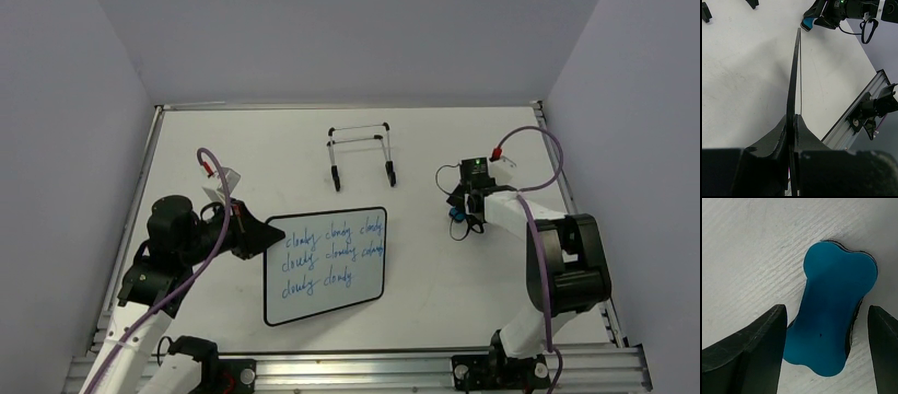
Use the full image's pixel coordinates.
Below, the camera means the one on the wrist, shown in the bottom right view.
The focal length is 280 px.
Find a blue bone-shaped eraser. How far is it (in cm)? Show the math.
Pixel: (831, 308)
Opposite edges: (804, 365), (847, 249)
Apparent size = √((847 − 804)² + (365 − 249)²) = 124 px
Physical size ≈ 6.6 cm
Distance from the camera = focal length × physical size ÷ apparent size = 280 × 6.6 ÷ 124 = 14.9 cm
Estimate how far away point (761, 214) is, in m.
0.166
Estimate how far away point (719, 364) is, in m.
0.072
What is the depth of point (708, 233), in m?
0.174
